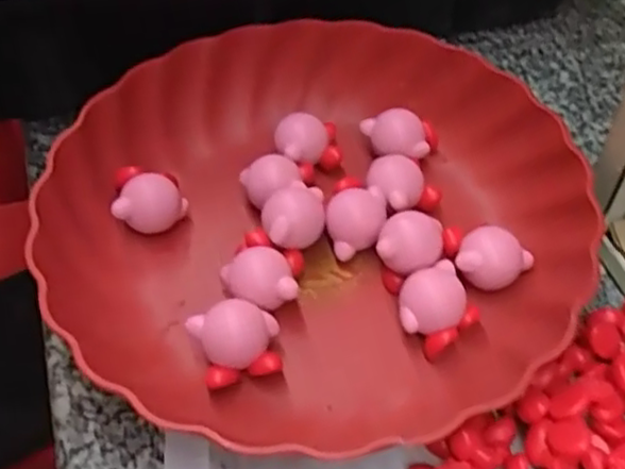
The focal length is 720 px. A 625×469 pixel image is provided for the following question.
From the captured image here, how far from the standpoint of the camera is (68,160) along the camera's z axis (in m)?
0.34

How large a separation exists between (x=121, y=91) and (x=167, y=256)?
0.08 meters

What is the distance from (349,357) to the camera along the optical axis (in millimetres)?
312

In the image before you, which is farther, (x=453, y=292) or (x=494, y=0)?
(x=494, y=0)

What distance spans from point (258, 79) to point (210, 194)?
2.80 inches

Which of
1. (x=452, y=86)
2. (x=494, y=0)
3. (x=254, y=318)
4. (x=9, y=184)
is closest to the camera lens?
(x=254, y=318)

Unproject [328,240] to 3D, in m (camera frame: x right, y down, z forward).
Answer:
(0.008, 0.003, 0.346)

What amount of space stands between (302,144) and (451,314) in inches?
4.83

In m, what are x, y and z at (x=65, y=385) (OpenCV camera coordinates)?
(-0.106, 0.065, 0.314)

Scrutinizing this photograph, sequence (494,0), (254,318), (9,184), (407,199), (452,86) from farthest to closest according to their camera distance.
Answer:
(9,184)
(494,0)
(452,86)
(407,199)
(254,318)

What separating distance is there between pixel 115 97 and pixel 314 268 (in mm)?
129

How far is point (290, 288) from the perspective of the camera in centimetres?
31.5

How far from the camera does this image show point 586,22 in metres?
0.48

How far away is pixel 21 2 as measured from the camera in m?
0.34

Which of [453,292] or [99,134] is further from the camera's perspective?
[99,134]

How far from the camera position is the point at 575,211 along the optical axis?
31.7 cm

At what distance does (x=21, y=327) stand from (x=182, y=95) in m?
0.26

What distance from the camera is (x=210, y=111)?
1.292ft

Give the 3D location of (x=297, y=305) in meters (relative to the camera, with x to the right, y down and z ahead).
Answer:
(-0.007, 0.032, 0.322)

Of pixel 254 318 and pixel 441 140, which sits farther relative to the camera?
pixel 441 140

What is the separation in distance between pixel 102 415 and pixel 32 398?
0.27 metres

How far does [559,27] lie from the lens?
478mm

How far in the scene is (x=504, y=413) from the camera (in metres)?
0.29
